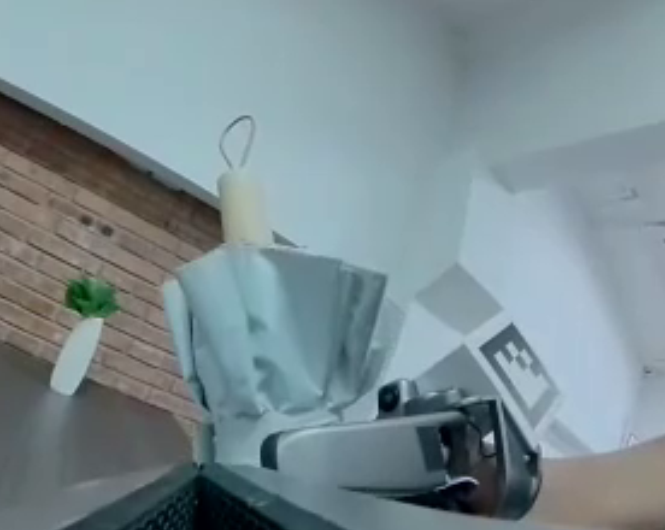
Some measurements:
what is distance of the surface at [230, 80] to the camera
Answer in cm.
Roughly 112.0cm

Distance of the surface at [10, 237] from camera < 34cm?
No

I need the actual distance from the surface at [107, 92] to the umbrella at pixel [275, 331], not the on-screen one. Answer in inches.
Roughly 42.1in

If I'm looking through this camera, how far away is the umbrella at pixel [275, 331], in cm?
Roughly 15.3cm

